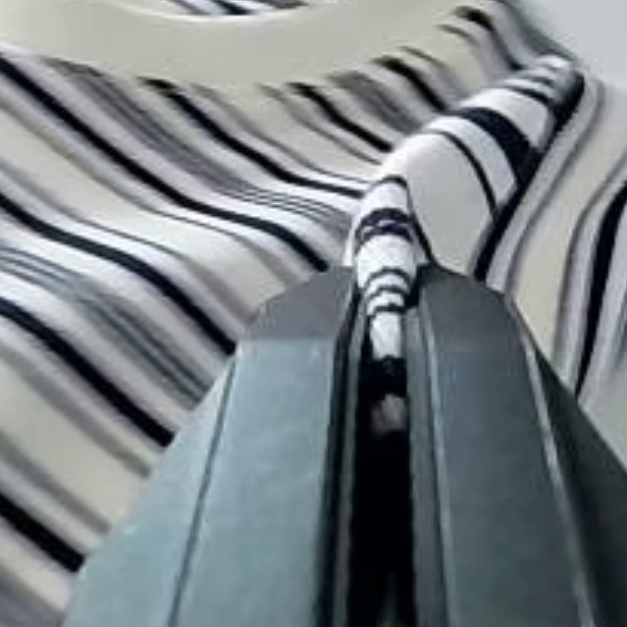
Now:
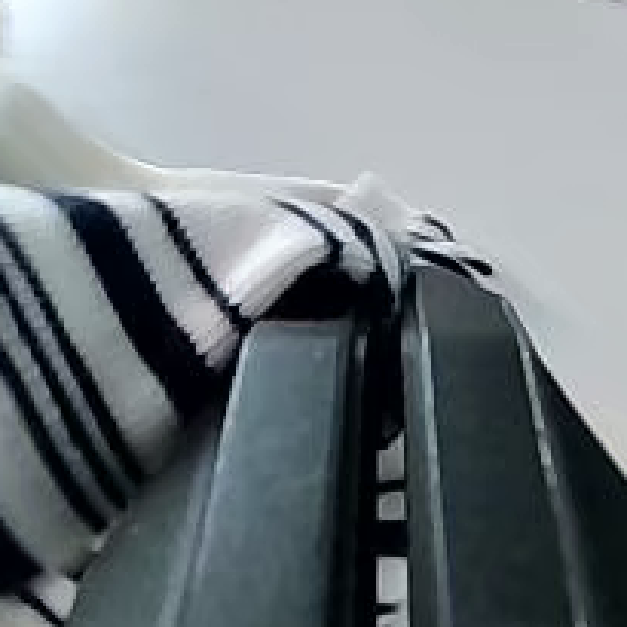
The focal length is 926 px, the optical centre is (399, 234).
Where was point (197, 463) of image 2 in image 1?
on the gripper
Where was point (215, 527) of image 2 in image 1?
on the gripper
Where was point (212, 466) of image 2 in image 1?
on the gripper
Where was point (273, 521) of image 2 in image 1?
on the gripper
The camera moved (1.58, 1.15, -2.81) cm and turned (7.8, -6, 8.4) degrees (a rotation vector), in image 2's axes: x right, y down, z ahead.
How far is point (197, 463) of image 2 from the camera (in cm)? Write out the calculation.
Same point in image 1: it moves with the camera, so can't triangulate
Depth ≈ 6.4 cm
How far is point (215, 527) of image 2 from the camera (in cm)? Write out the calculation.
Same point in image 1: it moves with the camera, so can't triangulate
Depth ≈ 6.0 cm
